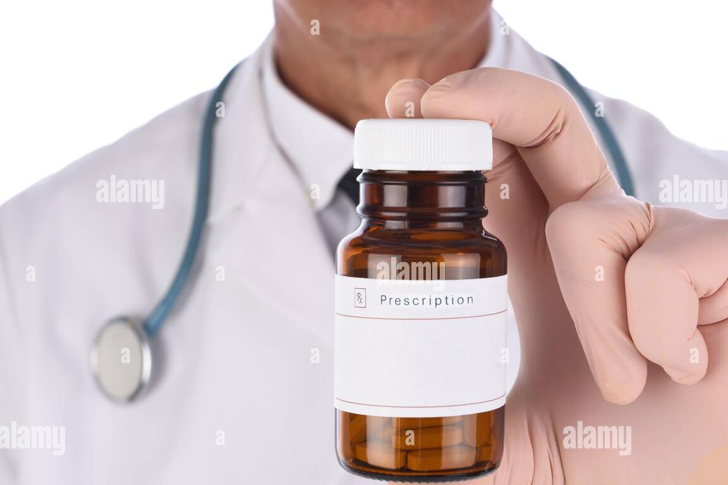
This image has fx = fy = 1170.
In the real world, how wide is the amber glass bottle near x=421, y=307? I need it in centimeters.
Around 4.2 cm.
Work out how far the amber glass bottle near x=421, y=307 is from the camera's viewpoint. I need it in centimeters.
Around 29.1 cm.
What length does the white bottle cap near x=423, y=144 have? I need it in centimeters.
Around 3.5 cm.
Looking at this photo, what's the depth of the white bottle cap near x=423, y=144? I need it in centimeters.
Around 29.1 cm.
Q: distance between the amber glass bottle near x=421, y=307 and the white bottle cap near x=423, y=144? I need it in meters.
Around 0.041 m.
